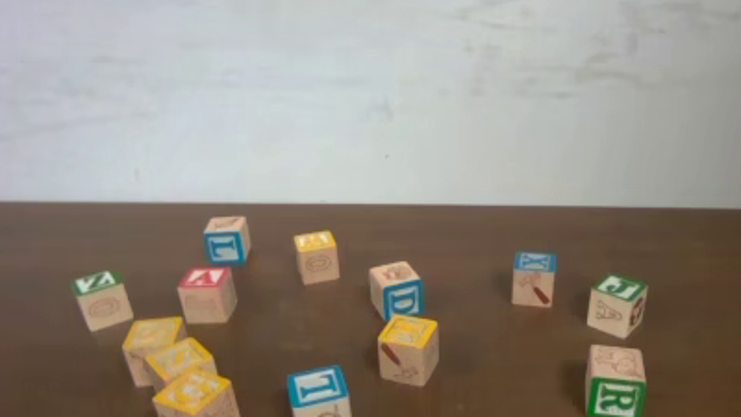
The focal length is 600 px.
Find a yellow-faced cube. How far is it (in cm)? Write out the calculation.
Location: (315, 243)
Edges: (313, 232), (321, 280)
Size in pixels = √((321 − 313)² + (280 − 232)²) = 49 px
Actual size ≈ 3.9 cm
Distance = focal length × actual size ÷ size in pixels = 600 × 3.9 ÷ 49 = 47.8 cm
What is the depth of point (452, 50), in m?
0.56
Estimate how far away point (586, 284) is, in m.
0.49
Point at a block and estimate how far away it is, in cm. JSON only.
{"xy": [197, 406], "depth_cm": 31.8}
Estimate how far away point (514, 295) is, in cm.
45.7
